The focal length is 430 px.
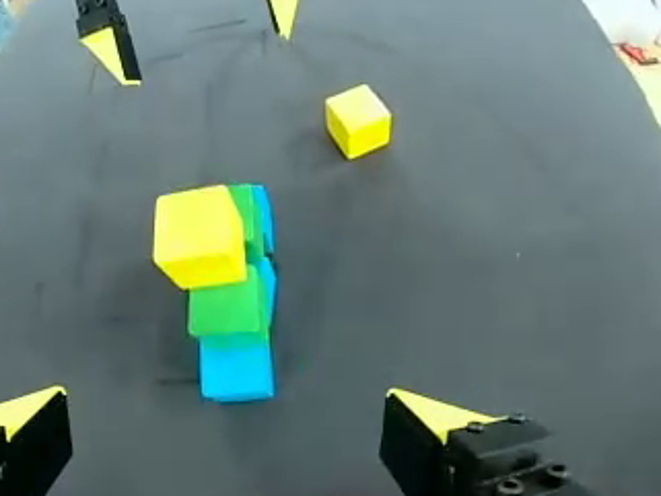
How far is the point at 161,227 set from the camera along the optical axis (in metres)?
0.160

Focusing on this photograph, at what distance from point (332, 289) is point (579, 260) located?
0.159 meters

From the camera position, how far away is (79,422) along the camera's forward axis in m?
0.207

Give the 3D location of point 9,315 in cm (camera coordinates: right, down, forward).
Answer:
(-21.7, 5.0, 23.6)

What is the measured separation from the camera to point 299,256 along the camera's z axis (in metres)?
0.250

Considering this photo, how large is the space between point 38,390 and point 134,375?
0.234ft

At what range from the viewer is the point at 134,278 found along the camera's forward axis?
0.810 ft

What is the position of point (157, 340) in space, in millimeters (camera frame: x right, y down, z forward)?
(-97, 54, 230)

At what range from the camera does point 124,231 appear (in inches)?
10.29

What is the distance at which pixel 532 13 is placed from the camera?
342 millimetres

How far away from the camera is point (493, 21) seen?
33.5 cm

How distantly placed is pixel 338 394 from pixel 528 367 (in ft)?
0.349

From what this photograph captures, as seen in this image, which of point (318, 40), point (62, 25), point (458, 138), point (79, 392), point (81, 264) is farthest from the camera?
point (62, 25)

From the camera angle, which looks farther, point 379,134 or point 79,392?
point 379,134

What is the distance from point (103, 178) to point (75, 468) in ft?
0.668

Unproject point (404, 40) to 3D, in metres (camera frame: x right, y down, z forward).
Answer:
(0.068, -0.167, 0.325)

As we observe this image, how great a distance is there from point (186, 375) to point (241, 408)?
0.120 feet

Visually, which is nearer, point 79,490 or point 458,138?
point 79,490

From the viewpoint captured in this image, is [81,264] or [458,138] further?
[458,138]

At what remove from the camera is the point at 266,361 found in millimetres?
202

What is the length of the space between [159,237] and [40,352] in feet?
0.502

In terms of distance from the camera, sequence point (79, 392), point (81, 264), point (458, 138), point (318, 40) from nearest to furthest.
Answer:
point (79, 392), point (81, 264), point (458, 138), point (318, 40)

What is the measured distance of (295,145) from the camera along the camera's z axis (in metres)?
0.284
